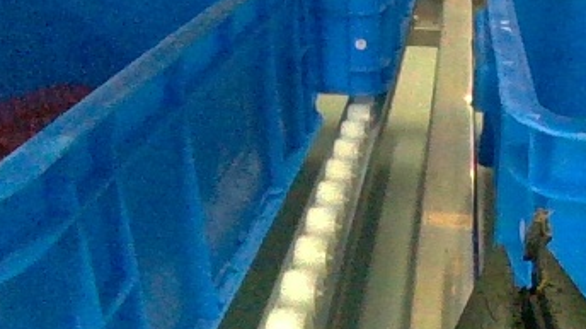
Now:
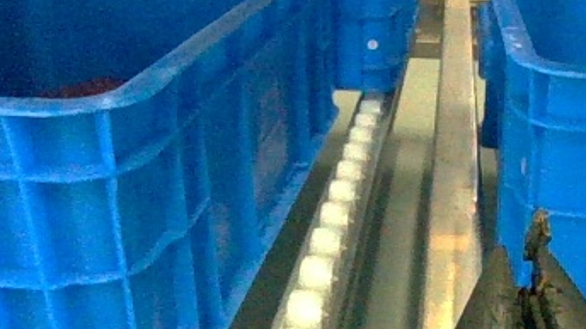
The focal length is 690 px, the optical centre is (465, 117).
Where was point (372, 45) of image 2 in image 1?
[360, 44]
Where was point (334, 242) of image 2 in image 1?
[309, 284]
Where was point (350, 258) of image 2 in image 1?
[326, 305]
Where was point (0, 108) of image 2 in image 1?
out of view
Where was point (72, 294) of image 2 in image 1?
out of view
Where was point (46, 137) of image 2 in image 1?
out of view
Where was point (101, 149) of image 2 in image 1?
out of view
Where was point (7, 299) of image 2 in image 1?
out of view
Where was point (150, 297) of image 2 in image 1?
out of view
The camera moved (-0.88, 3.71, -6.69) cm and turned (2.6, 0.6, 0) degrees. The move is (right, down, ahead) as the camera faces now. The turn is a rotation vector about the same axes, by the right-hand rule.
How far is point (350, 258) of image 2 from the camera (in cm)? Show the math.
Same point in image 1: (326, 305)
Lens distortion: small
Without the rotation = (326, 305) rotated by (-2.6, -0.6, 0) degrees = (317, 340)
Parallax in y = 340 - 258 = 82 px
Pixels from centre = 340 - 117 = 223 px
Depth = (focal length * move down - pixels from centre * move ahead) / parallax = (690 * 3.71 - 223 * (-6.69)) / 82 = (2559.9 - (-1491.87)) / 82 = 4051.77 / 82 = 49.4 cm
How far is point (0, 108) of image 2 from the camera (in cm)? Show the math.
Same point in image 1: out of view, so can't triangulate
Depth by eye ~ 23.9 cm
